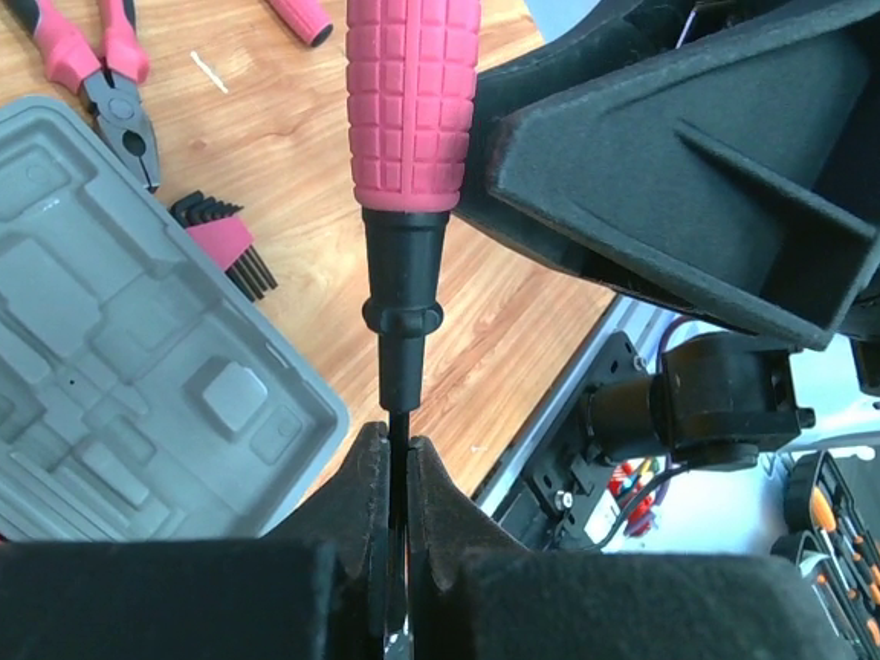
Q: left or right: which way does the pliers at 106,83 go to reach the screwdriver at 411,48?
A: right
Q: Does moving the pliers at 106,83 to where the screwdriver at 411,48 is mean moving it farther from the camera or closer to the camera?
A: closer
